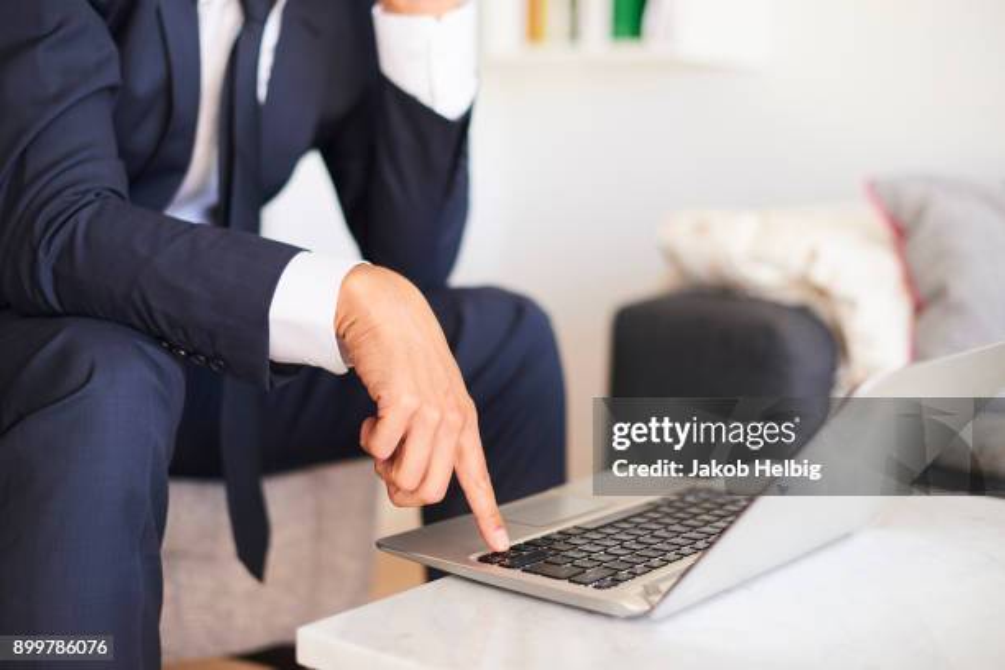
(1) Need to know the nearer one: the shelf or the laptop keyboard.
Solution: laptop keyboard
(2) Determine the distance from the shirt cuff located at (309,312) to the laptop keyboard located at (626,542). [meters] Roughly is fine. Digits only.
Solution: 0.3
